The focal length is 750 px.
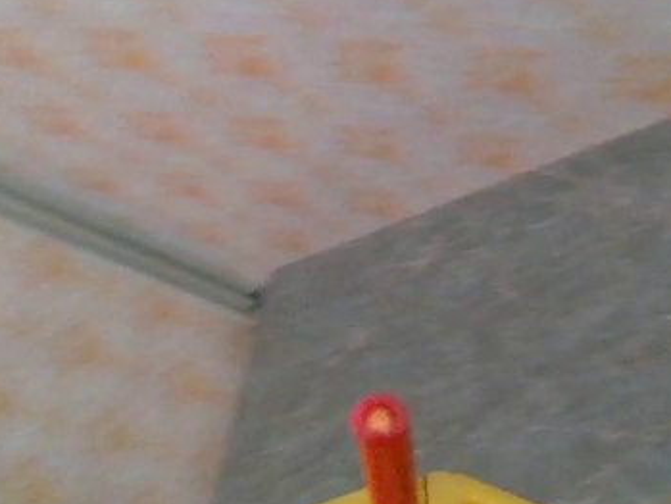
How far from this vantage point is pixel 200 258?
0.878 meters

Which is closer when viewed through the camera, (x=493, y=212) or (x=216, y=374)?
(x=493, y=212)

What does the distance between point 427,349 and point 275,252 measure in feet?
0.927

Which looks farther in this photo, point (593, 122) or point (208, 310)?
point (208, 310)

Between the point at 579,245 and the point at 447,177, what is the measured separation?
5.94 inches

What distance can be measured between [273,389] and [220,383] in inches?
5.91

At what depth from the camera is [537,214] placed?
55.0 cm

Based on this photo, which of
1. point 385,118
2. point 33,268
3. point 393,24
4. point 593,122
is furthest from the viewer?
point 33,268

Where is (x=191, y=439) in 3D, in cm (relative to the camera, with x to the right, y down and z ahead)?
(-15.6, 20.5, 85.7)

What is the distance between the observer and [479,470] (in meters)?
0.498

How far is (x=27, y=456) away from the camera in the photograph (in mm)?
759

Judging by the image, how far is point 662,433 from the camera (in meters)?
0.398

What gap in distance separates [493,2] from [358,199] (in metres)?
0.275

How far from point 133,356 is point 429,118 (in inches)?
17.92

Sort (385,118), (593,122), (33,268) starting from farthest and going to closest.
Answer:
(33,268), (385,118), (593,122)

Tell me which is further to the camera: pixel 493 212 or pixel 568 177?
pixel 493 212

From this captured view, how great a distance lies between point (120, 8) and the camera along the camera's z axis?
52.1 cm

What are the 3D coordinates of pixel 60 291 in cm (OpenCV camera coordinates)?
(-28.0, 4.0, 81.3)

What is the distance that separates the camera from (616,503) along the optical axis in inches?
15.96

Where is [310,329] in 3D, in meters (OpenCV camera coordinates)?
(-0.023, 0.076, 0.748)

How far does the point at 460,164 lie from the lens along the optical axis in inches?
23.55

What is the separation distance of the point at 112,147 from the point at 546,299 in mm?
410

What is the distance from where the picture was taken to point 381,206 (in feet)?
2.262
